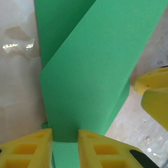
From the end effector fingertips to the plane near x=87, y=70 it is 0.05 m.
